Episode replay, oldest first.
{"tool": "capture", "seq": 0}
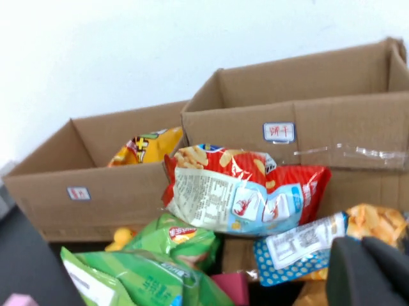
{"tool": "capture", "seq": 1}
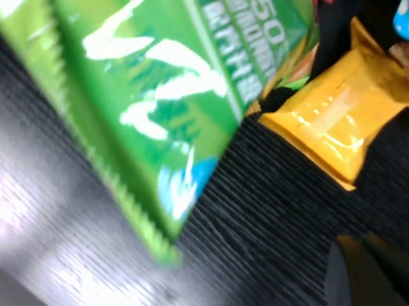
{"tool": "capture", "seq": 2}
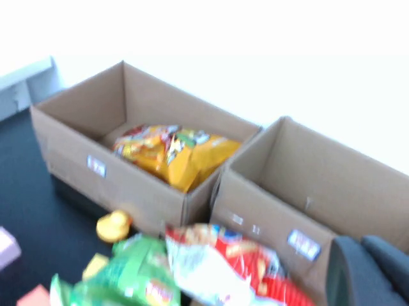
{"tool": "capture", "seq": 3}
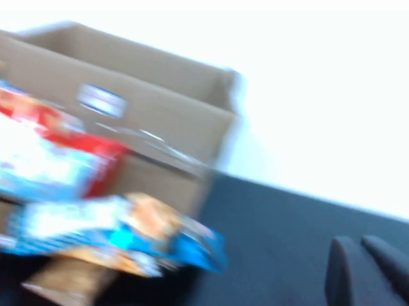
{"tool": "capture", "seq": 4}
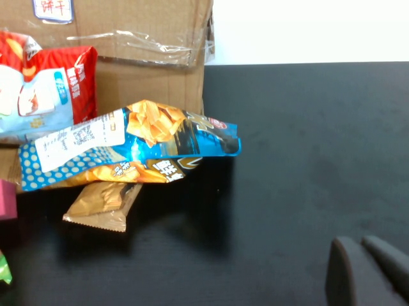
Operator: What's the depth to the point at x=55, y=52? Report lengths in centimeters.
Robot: About 35.2 centimeters.
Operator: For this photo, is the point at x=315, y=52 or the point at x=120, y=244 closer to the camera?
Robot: The nearer one is the point at x=120, y=244.
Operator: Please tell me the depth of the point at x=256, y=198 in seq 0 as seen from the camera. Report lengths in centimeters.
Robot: Roughly 42.9 centimeters.
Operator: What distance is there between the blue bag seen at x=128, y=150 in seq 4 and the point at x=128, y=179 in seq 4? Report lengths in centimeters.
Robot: 2.8 centimeters
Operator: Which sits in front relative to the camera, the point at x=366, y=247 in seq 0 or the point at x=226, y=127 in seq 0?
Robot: The point at x=366, y=247 in seq 0, I think.
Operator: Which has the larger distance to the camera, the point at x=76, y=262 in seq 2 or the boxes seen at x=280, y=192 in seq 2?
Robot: That would be the boxes seen at x=280, y=192 in seq 2.
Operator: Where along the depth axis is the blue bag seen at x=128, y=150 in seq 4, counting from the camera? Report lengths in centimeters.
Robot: The camera is 37.1 centimeters from the blue bag seen at x=128, y=150 in seq 4.
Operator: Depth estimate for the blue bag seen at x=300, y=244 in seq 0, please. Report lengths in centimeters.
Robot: Around 41.8 centimeters.
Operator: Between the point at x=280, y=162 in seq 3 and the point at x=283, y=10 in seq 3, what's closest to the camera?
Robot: The point at x=283, y=10 in seq 3 is nearer.
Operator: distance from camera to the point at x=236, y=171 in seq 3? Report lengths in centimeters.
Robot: It's 64.1 centimeters away.
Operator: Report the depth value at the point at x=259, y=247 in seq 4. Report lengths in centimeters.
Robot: The camera is 35.3 centimeters from the point at x=259, y=247 in seq 4.
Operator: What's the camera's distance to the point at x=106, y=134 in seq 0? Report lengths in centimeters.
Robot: The depth is 78.1 centimeters.
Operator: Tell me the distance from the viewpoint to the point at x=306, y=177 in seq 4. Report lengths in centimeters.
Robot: 41.7 centimeters or so.
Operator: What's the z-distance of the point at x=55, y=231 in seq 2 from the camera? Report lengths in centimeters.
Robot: Maybe 61.8 centimeters.
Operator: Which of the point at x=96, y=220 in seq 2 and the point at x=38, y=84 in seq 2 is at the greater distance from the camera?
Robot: It would be the point at x=38, y=84 in seq 2.
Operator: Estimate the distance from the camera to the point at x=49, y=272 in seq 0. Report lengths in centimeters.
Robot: Depth: 62.2 centimeters.
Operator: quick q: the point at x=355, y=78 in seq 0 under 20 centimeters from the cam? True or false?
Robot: False
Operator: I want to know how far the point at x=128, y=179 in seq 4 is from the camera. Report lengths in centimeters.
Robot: Estimated at 37.3 centimeters.
